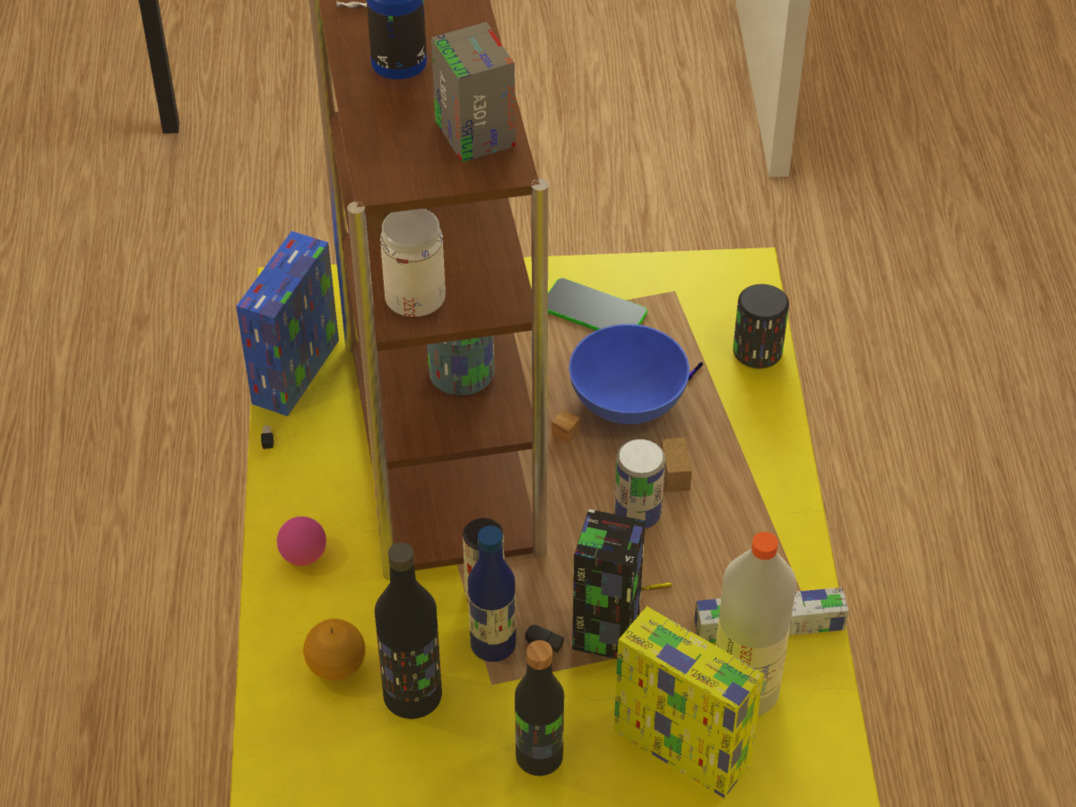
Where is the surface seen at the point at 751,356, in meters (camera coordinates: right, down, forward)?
(0.313, -0.069, 2.981)

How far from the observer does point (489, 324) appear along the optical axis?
243.3cm

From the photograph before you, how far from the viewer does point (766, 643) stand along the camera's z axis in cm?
248.3

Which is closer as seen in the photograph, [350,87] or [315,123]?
[350,87]

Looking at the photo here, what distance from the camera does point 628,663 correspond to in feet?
8.069

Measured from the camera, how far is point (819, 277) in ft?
13.048

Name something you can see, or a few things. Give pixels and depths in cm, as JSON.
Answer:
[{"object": "can", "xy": [639, 481], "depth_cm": 272.0}, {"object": "bottle", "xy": [408, 640], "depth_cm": 247.3}]

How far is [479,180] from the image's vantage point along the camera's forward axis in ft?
7.463

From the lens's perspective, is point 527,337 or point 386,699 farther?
point 527,337

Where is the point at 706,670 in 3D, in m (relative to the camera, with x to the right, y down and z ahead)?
(0.199, 0.315, 2.409)

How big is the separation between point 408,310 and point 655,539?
567 mm

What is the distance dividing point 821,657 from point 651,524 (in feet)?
0.994

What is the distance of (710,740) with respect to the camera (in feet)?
8.057

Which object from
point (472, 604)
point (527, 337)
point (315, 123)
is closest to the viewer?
point (472, 604)

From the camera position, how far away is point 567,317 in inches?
120.52

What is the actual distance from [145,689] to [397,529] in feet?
2.559

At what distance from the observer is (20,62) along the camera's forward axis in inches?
173.67

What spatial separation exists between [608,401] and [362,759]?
2.227 ft
